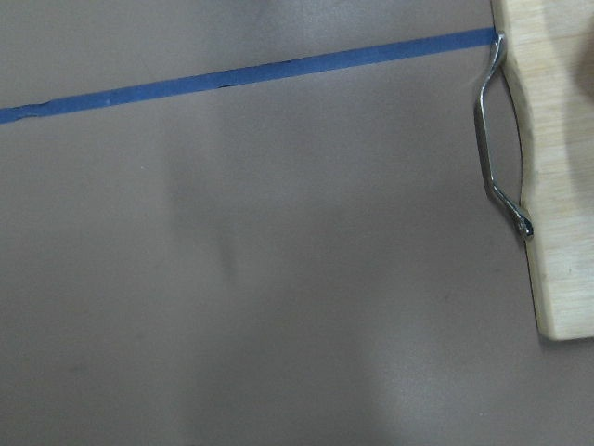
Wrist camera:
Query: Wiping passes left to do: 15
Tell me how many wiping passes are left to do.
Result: There are 15 wiping passes left to do.
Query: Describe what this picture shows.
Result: A light wooden board with a metal handle sits at the right of a plain grey surface, with a strip of blue tape running across the top.
Query: What's the distance to pixel (66, 228) from the camera position?
Result: approx. 28.2 centimetres
Query: I need to know if pixel (365, 341) is closer than 20 centimetres to the camera.
Result: nope
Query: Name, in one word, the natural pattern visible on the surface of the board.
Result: Grain
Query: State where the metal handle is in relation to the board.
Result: The metal handle is on the left edge of the board.
